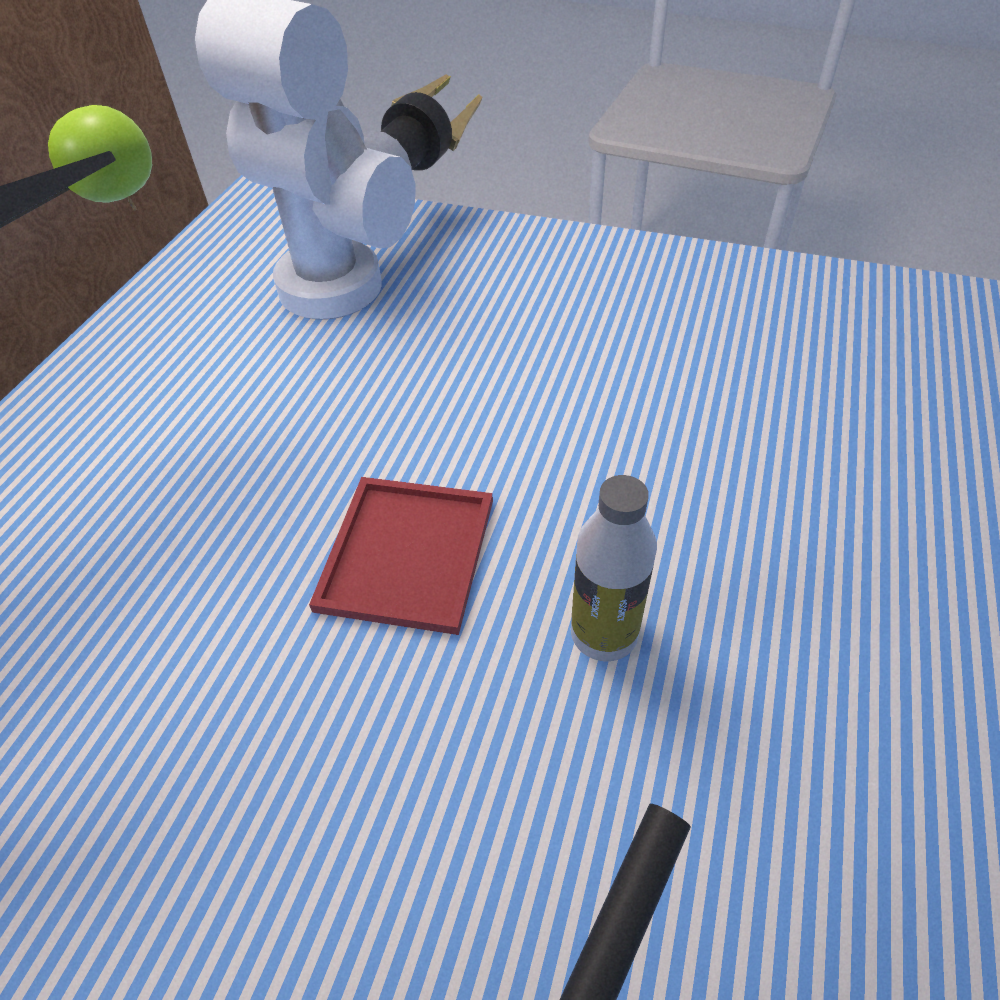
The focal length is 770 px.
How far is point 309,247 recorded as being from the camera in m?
0.822

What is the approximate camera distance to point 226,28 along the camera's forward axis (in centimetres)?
67.1

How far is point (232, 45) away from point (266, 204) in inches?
14.79

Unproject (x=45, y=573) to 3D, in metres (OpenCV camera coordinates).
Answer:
(-0.387, 0.063, 0.653)

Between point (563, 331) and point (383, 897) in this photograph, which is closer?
point (383, 897)

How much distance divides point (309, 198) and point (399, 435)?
259mm

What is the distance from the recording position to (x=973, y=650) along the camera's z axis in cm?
57.9

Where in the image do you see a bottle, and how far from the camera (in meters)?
(613, 571), 0.494 meters

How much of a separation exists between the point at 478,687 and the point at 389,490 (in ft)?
0.685

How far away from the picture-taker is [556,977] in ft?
1.482

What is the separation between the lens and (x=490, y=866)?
49.2 cm

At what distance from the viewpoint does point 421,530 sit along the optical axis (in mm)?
666

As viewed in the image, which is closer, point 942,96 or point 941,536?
point 941,536

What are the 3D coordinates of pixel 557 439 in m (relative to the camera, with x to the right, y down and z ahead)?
(0.055, -0.058, 0.735)

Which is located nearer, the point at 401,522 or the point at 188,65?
the point at 401,522

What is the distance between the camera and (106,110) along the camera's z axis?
523mm

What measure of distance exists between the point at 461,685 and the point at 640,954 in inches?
8.23

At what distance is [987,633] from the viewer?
58.8 cm
